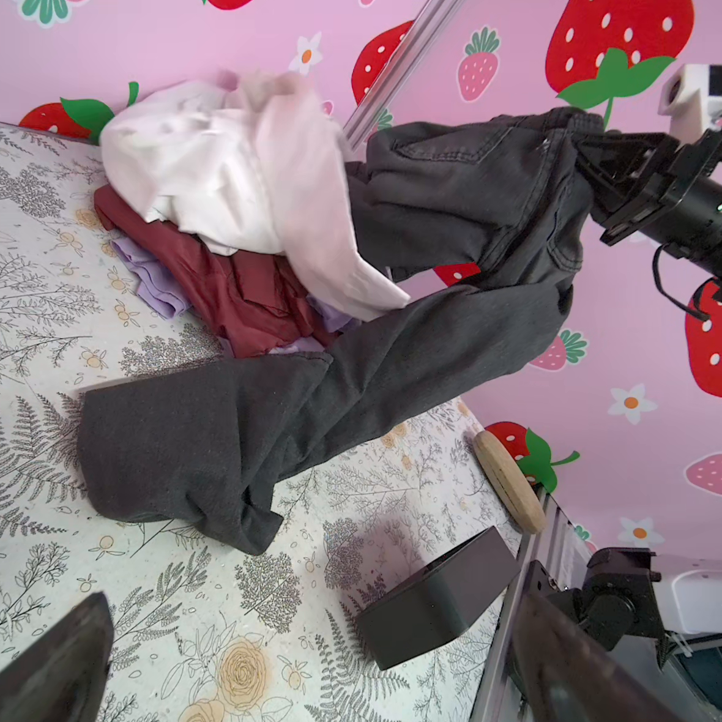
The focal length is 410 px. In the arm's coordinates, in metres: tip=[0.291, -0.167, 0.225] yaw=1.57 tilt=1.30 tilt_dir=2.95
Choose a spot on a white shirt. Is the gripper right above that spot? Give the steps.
White shirt: at (230, 166)
Where the gripper would land: below the image
Error right in the image ~ -0.038 m
Error up in the image ~ 0.392 m
Image right, in the arm's axes = (cos(yaw), sin(yaw)) = (cos(1.57), sin(1.57)) = (0.001, 1.000)
Image up, in the arm's axes = (-sin(yaw), cos(yaw)) = (-1.000, 0.001)
Move = error right * image right + error up * image up = -0.038 * (0.001, 1.000) + 0.392 * (-1.000, 0.001) = (-0.392, -0.038) m
New position = tip + move = (0.291, -0.167) + (-0.392, -0.038) = (-0.101, -0.205) m
Length of the move = sqrt((-0.392)**2 + (-0.038)**2) = 0.394 m
Lined up (within 0.02 m)? 0.394 >= 0.02, so no
